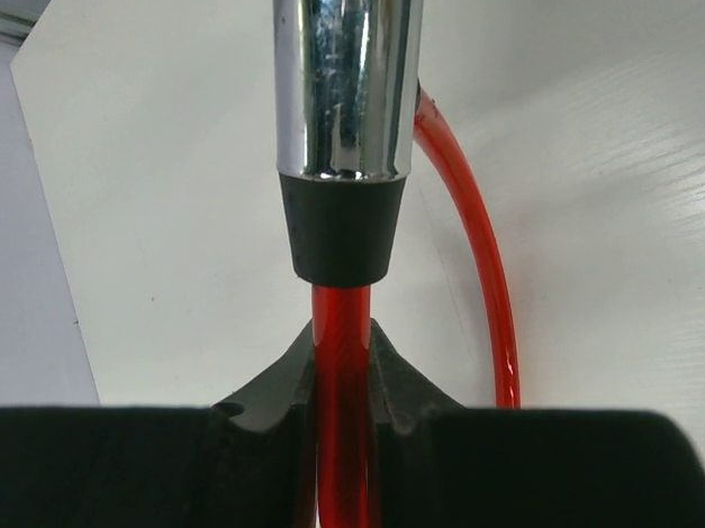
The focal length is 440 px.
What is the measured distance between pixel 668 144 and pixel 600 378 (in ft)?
0.364

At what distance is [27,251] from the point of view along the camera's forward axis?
49.1 centimetres

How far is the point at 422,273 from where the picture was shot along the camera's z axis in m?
0.257

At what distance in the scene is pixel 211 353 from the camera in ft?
1.233

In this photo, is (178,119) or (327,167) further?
(178,119)

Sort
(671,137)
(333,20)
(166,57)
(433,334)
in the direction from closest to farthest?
(333,20)
(671,137)
(433,334)
(166,57)

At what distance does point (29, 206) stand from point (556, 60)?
0.560 meters

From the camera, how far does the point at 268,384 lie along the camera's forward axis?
88 millimetres

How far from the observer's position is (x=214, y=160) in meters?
0.346

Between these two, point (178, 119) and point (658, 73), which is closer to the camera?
point (658, 73)

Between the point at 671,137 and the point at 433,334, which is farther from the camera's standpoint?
the point at 433,334

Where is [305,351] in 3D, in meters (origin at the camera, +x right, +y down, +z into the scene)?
(-0.012, 0.022, 0.109)

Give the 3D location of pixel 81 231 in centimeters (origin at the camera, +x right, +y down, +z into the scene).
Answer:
(-29.8, -3.5, 47.8)

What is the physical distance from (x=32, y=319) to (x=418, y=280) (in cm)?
45.1

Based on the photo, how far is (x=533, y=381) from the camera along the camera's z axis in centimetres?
22.9

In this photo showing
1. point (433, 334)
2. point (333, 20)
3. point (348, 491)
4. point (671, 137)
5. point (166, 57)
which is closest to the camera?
point (333, 20)

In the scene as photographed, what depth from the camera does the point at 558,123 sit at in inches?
8.22

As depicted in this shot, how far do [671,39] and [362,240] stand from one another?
0.192 metres

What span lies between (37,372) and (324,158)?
537 millimetres

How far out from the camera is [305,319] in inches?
12.28

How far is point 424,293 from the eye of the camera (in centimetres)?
25.8

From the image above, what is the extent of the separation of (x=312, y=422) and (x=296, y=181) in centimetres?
4.8

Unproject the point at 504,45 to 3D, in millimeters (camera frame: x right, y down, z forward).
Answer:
(76, -109, 218)
